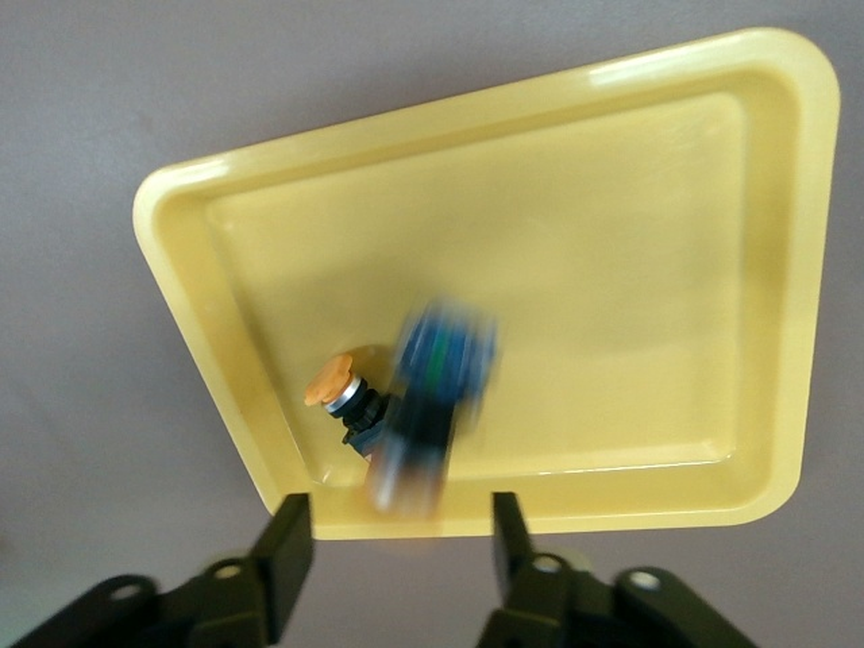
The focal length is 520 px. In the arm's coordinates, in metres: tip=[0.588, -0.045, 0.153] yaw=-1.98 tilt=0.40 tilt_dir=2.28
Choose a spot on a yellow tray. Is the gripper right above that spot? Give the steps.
Yellow tray: pixel (628, 208)
Where the gripper would land: (461, 310)
Error right in the picture ≈ 0.082 m
Error up in the picture ≈ 0.062 m
Picture right, in the arm's axes = (cos(yaw), sin(yaw)) = (cos(-1.98), sin(-1.98)) = (-0.398, -0.917)
Picture up, in the arm's axes = (-sin(yaw), cos(yaw)) = (0.917, -0.398)
Move = error right × picture right + error up × picture up = 0.082 × (-0.398, -0.917) + 0.062 × (0.917, -0.398) = (0.024, -0.100) m
New position = tip + move = (0.588, -0.045) + (0.024, -0.100) = (0.612, -0.145) m
Distance to move = √(0.024² + (-0.100)²) = 0.103 m
Lined up (within 0.02 m)? 0.103 ≥ 0.02, so no
